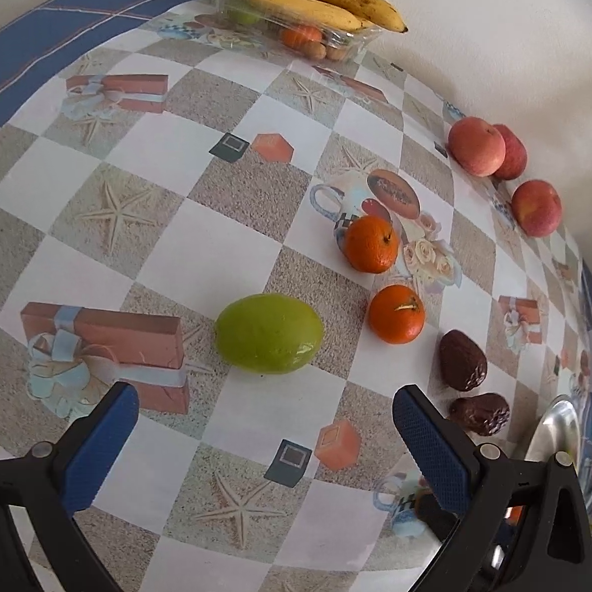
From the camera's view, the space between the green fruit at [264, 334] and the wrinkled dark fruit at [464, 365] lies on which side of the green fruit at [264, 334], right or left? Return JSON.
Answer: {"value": "right"}
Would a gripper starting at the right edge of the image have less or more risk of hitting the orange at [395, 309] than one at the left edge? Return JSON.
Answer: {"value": "more"}
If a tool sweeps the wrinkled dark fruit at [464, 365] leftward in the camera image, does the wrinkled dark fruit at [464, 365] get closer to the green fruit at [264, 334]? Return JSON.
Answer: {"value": "yes"}
